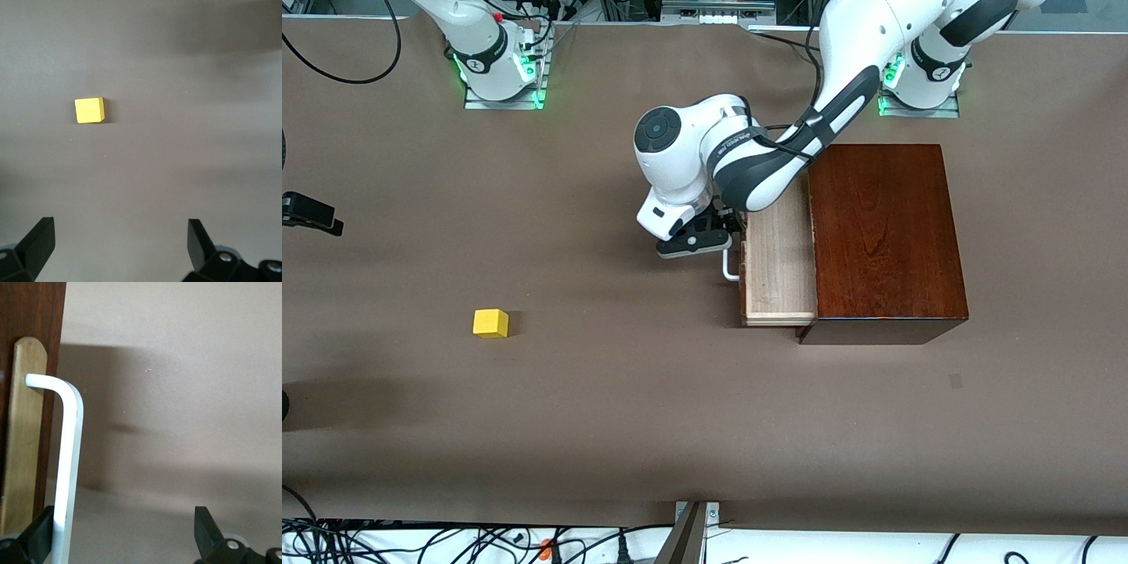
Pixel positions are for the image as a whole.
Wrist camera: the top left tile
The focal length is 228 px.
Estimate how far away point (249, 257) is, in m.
0.567
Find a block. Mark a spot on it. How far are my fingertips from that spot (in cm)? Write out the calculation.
Where the fingertips would meet: pixel (123, 224), depth ≈ 16.4 cm
Block: pixel (90, 110), depth ≈ 46.3 cm
Ahead = object depth - fingertip depth = 46.3 - 16.4 = 29.9 cm
Right of the fingertips ≈ -8.6 cm
Down from the fingertips ≈ -12.3 cm
Distance = √(ahead² + right² + down²) = √(29.9² + (-8.6)² + (-12.3)²) = 33.5 cm
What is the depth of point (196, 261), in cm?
12.4
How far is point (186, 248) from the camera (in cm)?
57.5
